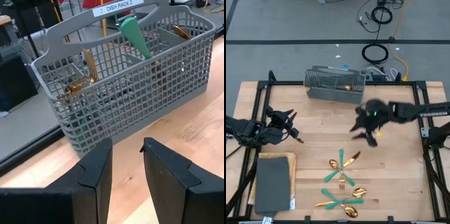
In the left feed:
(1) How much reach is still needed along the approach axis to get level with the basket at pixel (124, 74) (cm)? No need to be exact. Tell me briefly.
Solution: 21 centimeters.
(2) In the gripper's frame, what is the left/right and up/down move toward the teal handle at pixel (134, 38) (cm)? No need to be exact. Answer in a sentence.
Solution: Move the gripper 3 centimeters right and 6 centimeters up.
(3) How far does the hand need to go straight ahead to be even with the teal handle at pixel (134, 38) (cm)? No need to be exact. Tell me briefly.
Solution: Roughly 23 centimeters ahead of the tips.
